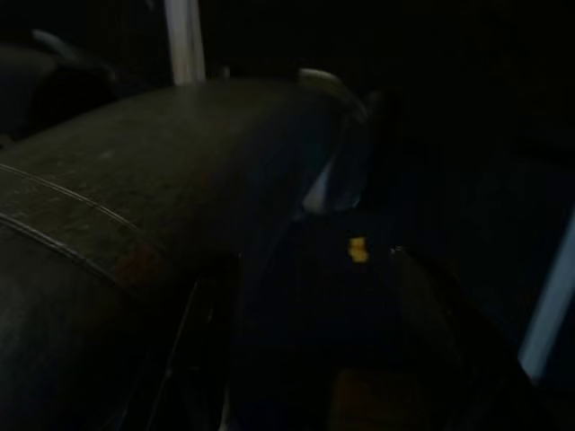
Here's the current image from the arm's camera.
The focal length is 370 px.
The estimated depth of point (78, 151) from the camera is 0.10 meters.
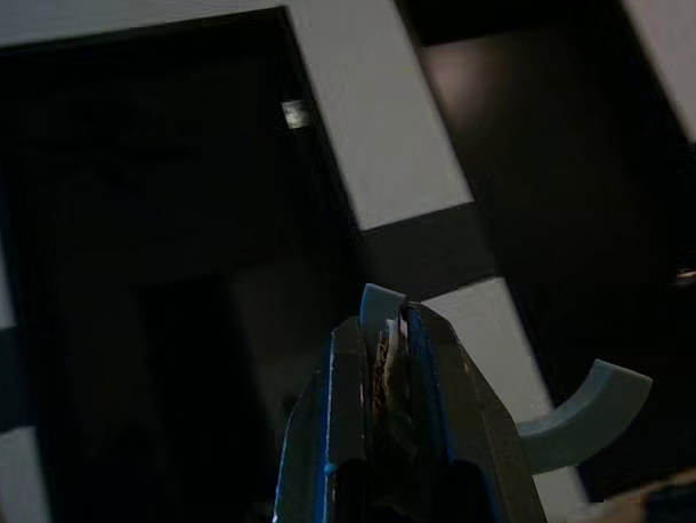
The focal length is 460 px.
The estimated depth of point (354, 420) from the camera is 0.07 meters.
